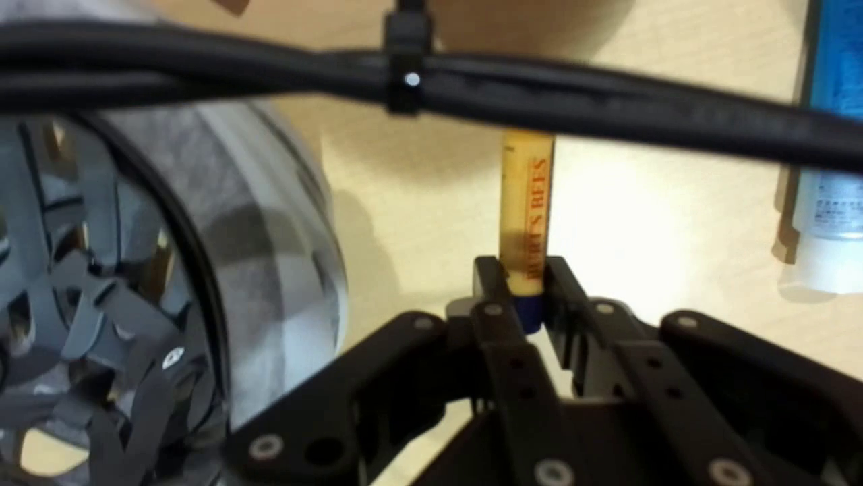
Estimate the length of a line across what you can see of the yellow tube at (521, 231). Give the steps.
True size ≈ 1.5 cm
Endpoints: (500, 230), (547, 233)
Apparent size = √((547 − 500)² + (233 − 230)²) = 47 px
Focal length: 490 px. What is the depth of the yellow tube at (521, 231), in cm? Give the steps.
Distance from the camera = focal length × true size ÷ apparent size = 490 × 1.5 ÷ 47 = 15.6 cm
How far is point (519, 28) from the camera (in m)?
0.219
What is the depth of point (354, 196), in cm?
25.5
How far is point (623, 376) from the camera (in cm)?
10.0
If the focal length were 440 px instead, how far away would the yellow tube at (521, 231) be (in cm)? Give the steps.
Distance from the camera = focal length × true size ÷ apparent size = 440 × 1.5 ÷ 47 = 14.0 cm
